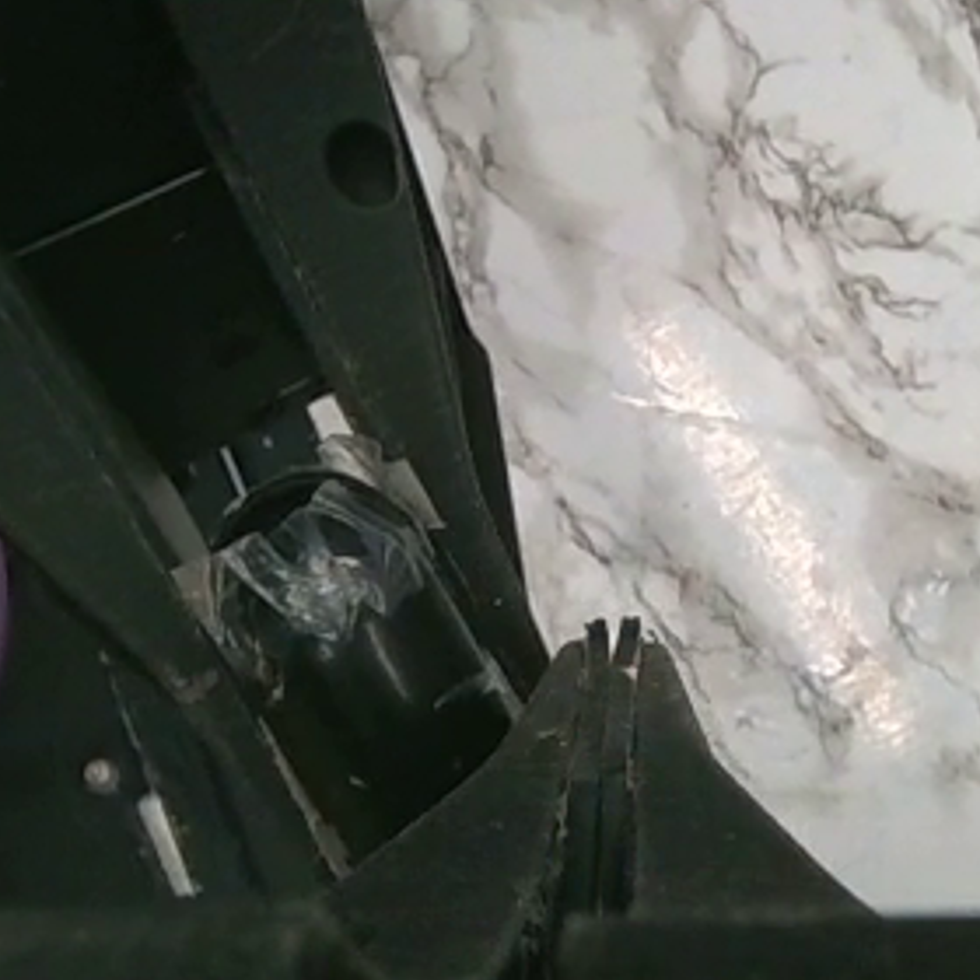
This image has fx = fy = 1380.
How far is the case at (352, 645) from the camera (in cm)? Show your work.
Actual size ≈ 2.5 cm
Edges: (256, 702), (450, 589)
Size in the image = √((450 − 256)² + (702 − 589)²) = 225 px
Distance from the camera = focal length × actual size / size in the image = 1380 × 2.5 / 225 = 15.3 cm
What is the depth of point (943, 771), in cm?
44.1
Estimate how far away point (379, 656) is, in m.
0.146
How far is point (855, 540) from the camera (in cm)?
46.7
